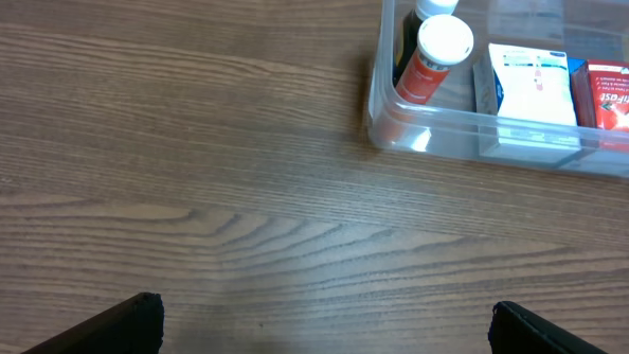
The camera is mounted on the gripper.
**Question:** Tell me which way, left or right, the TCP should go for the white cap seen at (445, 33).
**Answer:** Right.

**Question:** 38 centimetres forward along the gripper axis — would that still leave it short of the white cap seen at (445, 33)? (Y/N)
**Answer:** N.

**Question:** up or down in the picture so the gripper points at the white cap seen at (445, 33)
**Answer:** Up.

